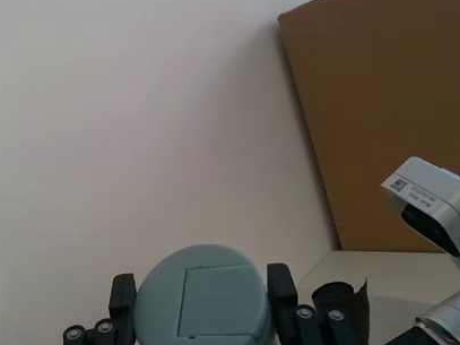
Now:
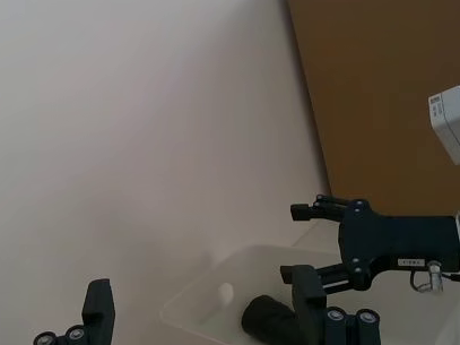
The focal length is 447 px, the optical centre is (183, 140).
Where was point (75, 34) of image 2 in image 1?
[83, 84]
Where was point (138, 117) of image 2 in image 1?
[144, 160]
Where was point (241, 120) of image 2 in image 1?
[243, 160]
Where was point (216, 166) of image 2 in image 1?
[219, 206]
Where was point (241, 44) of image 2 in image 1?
[241, 87]
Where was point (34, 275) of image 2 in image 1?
[44, 318]
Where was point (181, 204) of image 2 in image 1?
[186, 244]
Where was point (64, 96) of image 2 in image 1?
[74, 143]
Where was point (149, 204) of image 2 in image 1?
[155, 245]
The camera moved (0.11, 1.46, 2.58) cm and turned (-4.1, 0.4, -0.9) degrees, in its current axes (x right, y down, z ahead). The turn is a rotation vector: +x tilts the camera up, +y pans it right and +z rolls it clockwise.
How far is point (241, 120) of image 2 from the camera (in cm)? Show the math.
In image 1: (243, 160)
Lens distortion: small
Without the rotation = (243, 160) rotated by (4.1, -0.4, 0.9) degrees = (240, 129)
Disparity in y = 129 − 120 = 9 px, too small to triangulate
Depth ≈ 76.0 cm
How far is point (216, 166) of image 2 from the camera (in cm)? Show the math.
In image 1: (219, 206)
Lens distortion: small
Without the rotation = (219, 206) rotated by (4.1, -0.4, 0.9) degrees = (215, 174)
Disparity in y = 174 − 166 = 8 px, too small to triangulate
Depth ≈ 71.5 cm
